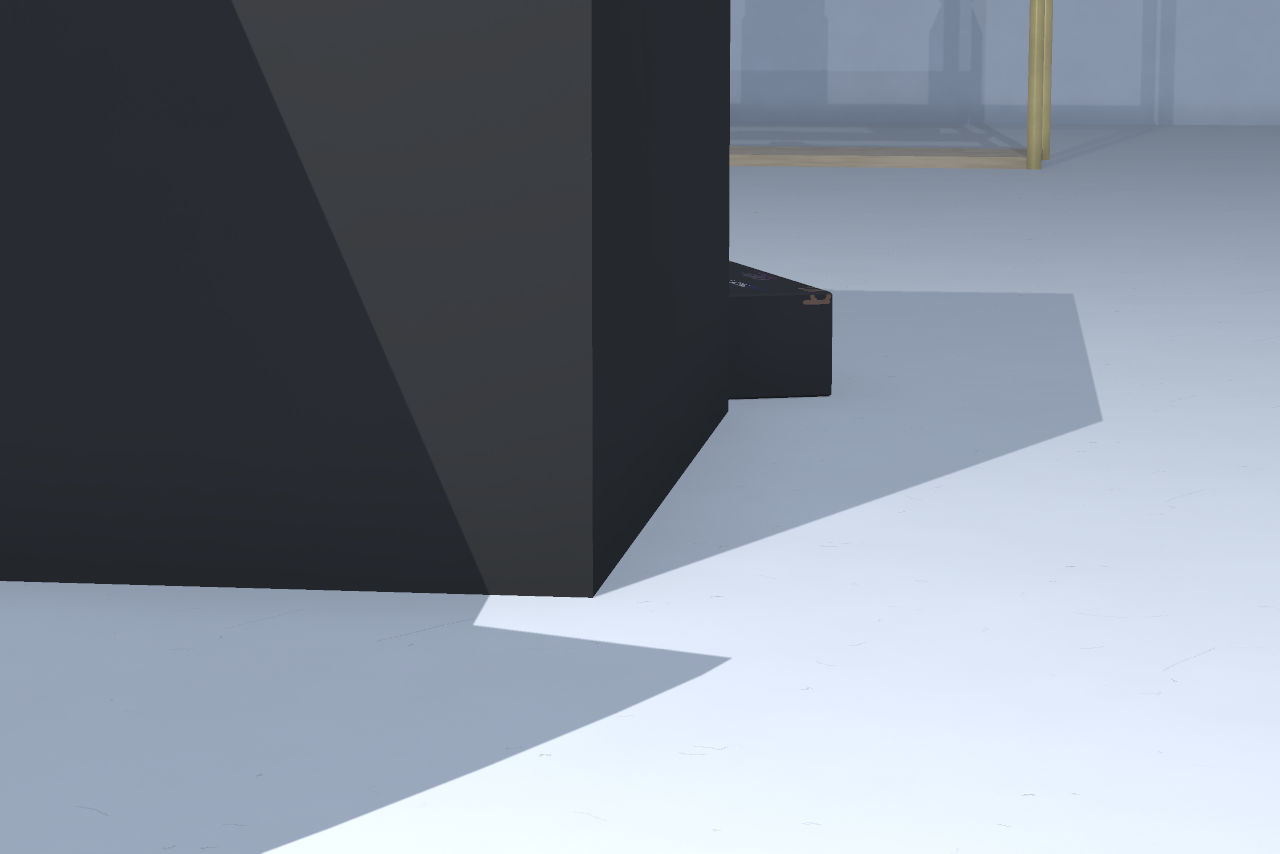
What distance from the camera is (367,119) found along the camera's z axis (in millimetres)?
602

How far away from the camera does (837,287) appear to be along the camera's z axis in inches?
52.34

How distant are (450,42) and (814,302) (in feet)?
1.163

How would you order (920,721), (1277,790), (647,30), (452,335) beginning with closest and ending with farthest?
(1277,790)
(920,721)
(452,335)
(647,30)

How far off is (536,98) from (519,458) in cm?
8.0

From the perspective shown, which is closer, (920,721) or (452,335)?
(920,721)

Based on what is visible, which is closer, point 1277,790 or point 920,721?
point 1277,790

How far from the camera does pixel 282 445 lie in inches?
24.23

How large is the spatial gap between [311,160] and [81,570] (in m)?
0.110

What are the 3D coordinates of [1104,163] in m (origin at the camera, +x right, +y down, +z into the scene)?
(0.429, -0.244, 2.508)

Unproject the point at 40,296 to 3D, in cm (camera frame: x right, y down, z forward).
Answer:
(-13.7, -3.0, 61.8)

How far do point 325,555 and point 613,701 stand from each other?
0.123 metres

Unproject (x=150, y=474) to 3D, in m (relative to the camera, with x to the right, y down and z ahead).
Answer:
(-0.112, 0.011, 0.621)

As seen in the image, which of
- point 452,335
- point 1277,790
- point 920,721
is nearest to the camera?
point 1277,790

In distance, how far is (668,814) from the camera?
1.455ft

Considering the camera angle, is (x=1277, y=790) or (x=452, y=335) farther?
(x=452, y=335)

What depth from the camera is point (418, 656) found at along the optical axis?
0.554m

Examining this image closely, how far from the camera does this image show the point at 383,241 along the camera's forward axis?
23.83 inches

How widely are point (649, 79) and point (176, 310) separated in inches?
5.71

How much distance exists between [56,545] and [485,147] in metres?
0.137

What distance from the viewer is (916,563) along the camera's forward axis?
650 mm

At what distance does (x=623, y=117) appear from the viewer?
0.644 metres

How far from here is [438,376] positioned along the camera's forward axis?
1.995 ft
